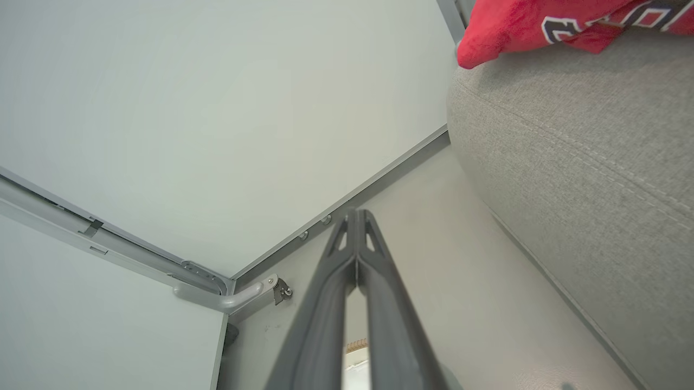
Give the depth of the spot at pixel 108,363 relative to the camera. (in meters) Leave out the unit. 0.508
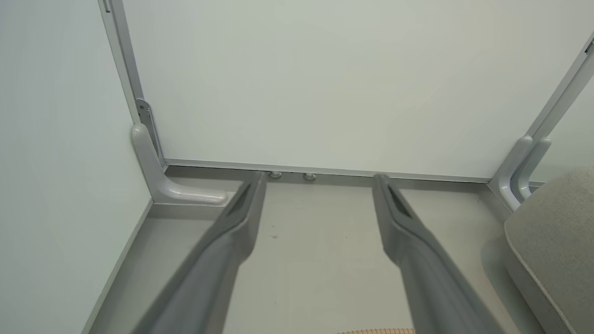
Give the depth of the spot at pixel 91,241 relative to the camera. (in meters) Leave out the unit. 0.386
